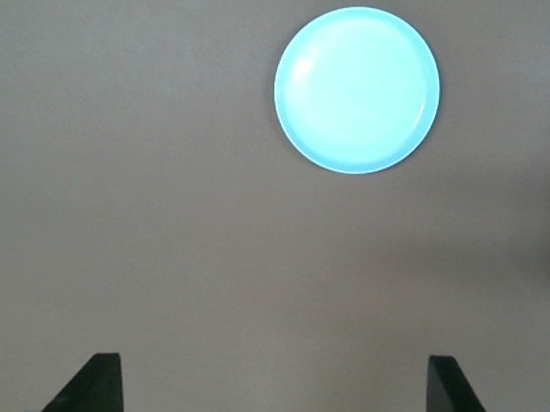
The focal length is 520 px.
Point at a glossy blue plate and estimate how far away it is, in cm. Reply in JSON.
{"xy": [357, 76], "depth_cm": 59.2}
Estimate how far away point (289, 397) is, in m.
0.67
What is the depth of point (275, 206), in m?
0.63
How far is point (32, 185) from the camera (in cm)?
65.1
